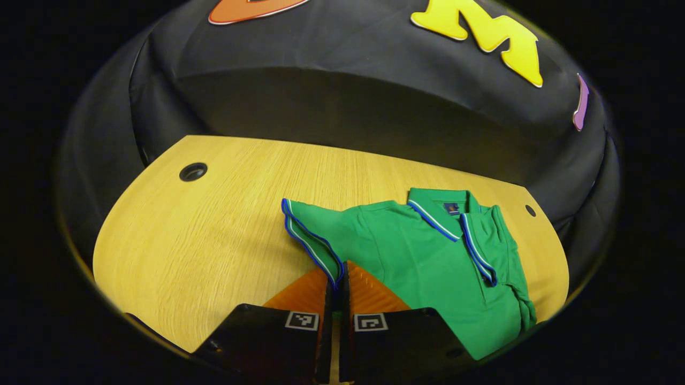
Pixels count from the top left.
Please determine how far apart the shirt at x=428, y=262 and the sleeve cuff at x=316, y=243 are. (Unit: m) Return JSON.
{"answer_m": 0.131}
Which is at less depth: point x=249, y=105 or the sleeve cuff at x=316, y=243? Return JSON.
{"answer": "sleeve cuff at x=316, y=243"}
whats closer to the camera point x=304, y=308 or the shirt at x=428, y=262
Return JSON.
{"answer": "point x=304, y=308"}
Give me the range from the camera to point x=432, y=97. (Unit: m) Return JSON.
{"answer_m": 0.189}
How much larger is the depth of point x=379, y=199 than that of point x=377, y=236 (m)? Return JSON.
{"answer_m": 0.053}
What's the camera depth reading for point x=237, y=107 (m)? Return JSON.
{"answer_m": 0.213}
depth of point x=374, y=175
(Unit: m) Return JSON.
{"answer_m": 0.272}
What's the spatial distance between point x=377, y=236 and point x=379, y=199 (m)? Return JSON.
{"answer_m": 0.071}
